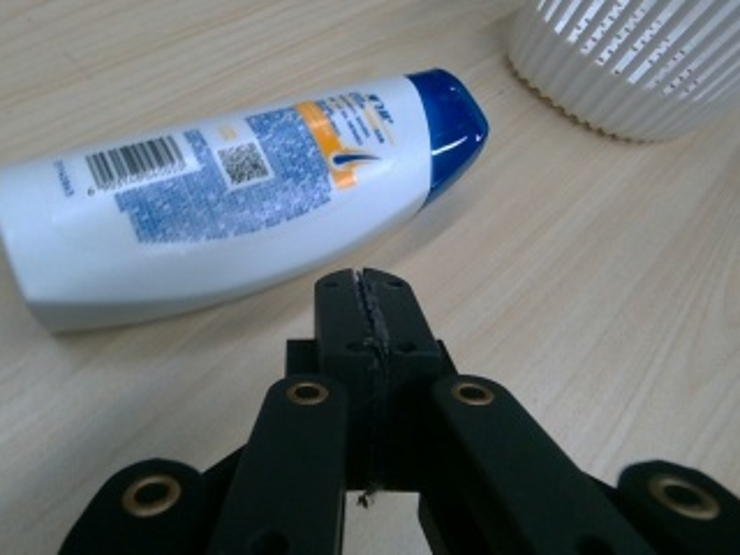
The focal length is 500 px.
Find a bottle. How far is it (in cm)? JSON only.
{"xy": [165, 220], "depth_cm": 14.1}
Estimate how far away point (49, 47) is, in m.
0.207
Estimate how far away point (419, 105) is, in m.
0.178
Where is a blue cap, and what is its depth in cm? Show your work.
Pixel: (456, 119)
Edges: (442, 70), (460, 173)
Size in the image = sqrt((460 - 442)^2 + (173 - 70)^2) = 105 px
Real size ≈ 4.0 cm
Distance from the camera = focal length * real size / size in the image = 500 * 4.0 / 105 = 19.0 cm
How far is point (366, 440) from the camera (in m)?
0.079
